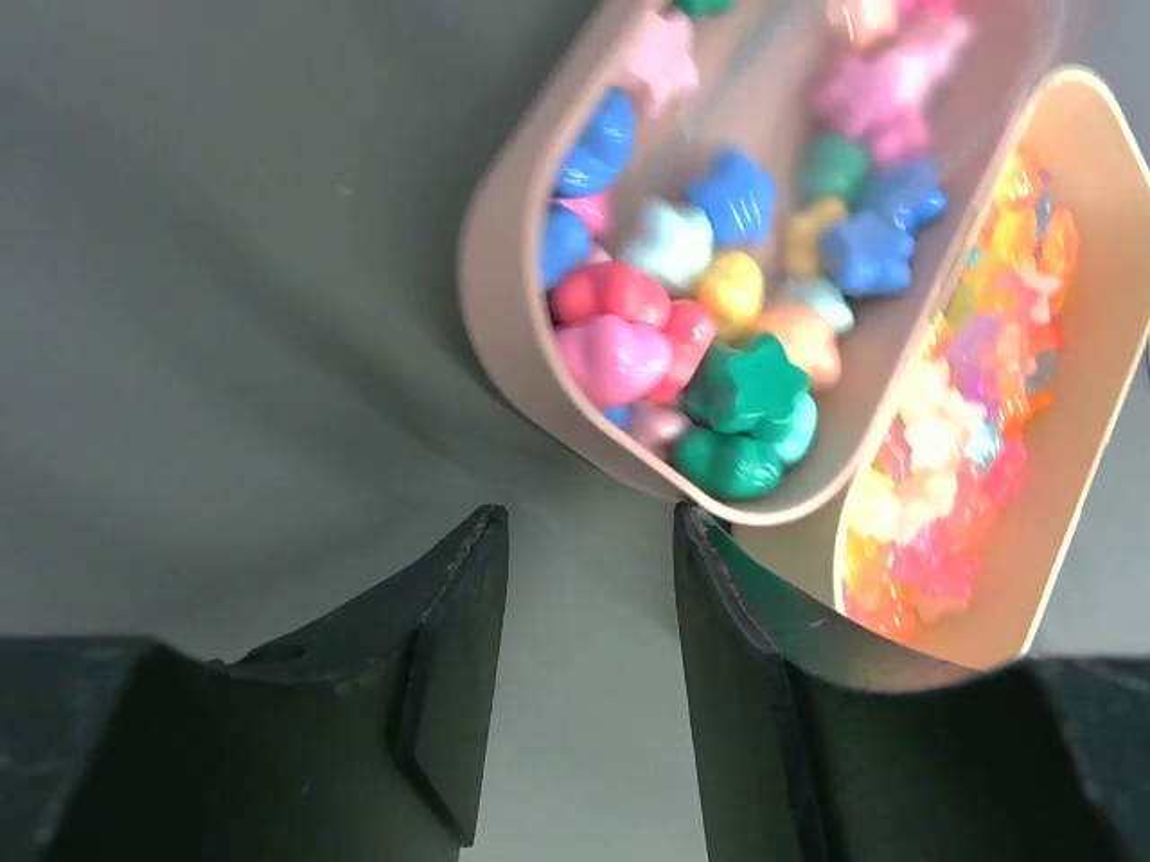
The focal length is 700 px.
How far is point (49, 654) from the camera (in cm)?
3.4
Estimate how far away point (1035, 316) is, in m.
0.24
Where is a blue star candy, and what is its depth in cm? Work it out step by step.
Pixel: (737, 193)
Edges: (702, 173), (768, 231)
Apparent size = sqrt((768 - 702)^2 + (231 - 173)^2) = 88 px
Real size ≈ 2.1 cm
Distance from the camera = focal length * real size / apparent size = 700 * 2.1 / 88 = 16.7 cm
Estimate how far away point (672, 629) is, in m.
0.20
